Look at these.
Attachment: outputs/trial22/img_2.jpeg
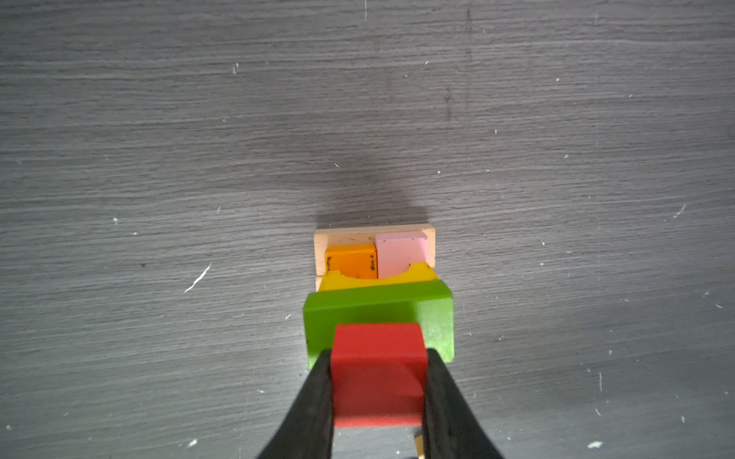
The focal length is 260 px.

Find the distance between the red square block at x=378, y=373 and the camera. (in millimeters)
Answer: 81
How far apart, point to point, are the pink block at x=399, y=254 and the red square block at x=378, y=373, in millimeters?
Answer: 70
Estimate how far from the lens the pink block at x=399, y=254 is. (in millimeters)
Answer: 144
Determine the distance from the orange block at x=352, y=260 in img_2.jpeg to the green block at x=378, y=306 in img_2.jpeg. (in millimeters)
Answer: 45
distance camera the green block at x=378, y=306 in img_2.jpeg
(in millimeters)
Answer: 102
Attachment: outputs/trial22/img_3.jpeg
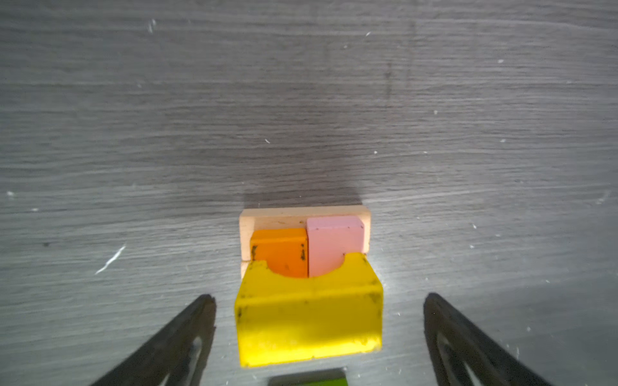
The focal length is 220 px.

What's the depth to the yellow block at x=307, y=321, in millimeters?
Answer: 84
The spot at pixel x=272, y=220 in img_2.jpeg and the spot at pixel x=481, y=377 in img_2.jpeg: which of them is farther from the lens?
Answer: spot at pixel x=481, y=377 in img_2.jpeg
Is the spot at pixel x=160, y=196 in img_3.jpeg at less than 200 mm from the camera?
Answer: Yep.
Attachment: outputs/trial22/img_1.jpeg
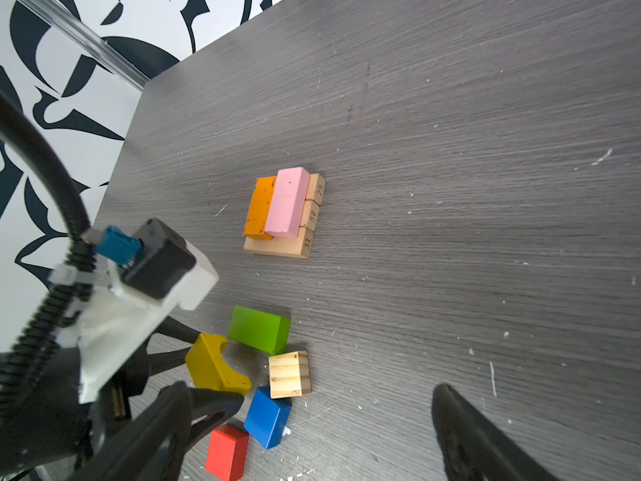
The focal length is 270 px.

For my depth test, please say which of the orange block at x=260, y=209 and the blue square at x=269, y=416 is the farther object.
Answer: orange block
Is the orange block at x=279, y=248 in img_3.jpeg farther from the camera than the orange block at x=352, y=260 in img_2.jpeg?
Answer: Nope.
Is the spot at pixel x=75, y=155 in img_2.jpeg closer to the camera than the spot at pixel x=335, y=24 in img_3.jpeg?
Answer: Nope.
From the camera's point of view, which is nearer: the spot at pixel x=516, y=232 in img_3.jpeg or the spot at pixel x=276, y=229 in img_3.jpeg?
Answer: spot at pixel x=276, y=229 in img_3.jpeg
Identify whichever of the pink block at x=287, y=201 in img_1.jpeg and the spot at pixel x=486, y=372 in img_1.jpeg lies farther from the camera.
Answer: pink block at x=287, y=201 in img_1.jpeg
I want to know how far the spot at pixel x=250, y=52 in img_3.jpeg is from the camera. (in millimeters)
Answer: 117
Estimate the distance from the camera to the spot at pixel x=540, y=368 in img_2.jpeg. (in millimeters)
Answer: 201
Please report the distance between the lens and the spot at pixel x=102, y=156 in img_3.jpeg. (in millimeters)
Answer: 117
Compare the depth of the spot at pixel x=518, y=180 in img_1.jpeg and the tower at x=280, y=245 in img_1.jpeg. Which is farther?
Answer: tower at x=280, y=245 in img_1.jpeg
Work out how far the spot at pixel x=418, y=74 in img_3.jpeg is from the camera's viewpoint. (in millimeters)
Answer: 130
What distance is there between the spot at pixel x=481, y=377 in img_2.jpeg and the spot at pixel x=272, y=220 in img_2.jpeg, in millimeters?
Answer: 189
